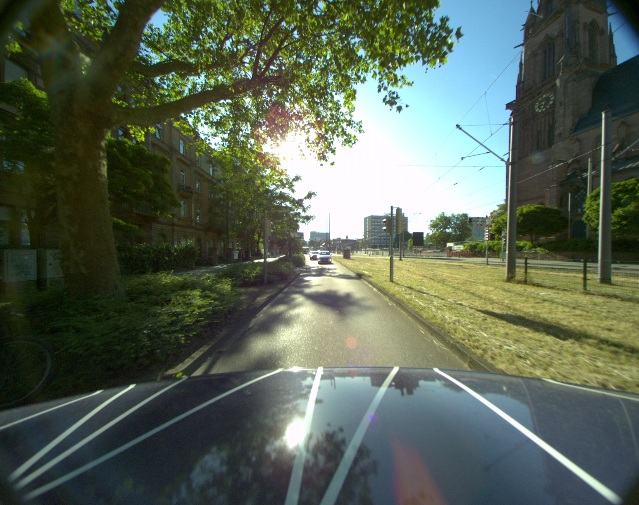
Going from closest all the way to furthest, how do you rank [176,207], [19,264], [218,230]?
1. [19,264]
2. [176,207]
3. [218,230]

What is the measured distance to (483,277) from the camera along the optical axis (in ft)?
38.7

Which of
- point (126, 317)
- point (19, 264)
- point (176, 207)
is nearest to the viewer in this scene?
point (126, 317)

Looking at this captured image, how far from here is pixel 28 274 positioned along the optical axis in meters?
7.13

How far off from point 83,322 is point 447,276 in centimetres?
1382

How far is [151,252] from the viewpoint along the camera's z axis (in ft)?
41.5

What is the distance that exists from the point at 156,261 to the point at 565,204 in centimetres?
5414

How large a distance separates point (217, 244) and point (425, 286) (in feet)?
106

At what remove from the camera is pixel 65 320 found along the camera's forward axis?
3093mm

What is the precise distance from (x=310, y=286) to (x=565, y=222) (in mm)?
37478

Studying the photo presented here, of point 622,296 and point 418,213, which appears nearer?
point 622,296

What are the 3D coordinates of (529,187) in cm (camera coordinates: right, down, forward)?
(4220, -1372, 4535)

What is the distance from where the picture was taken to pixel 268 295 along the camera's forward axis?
27.2ft

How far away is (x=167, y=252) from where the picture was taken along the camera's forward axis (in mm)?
13794

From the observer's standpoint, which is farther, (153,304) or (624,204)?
(624,204)

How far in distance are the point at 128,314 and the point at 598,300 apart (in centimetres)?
1174

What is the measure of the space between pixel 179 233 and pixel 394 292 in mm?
25254

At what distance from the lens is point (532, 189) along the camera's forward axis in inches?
1770

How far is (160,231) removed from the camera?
22073 mm

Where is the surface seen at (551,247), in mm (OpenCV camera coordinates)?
(29644, -916, 28875)

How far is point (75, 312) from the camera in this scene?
334 cm

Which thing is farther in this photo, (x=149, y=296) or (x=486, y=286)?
(x=486, y=286)

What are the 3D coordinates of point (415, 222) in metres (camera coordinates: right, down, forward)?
(14.34, -5.00, 33.98)
